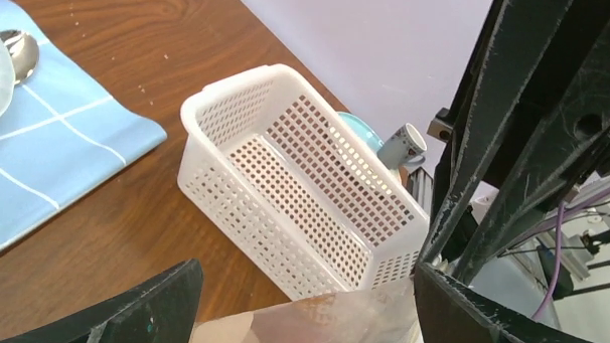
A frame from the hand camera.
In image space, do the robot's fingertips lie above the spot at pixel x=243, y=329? yes
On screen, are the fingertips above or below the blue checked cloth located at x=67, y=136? below
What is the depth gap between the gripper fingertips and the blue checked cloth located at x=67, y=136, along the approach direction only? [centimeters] roughly 21.9 centimeters
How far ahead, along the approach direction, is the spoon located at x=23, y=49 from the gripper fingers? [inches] roughly 10.7 inches
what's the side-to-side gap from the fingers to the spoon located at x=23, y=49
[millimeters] 276 millimeters left
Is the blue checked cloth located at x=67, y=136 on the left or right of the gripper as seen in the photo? left
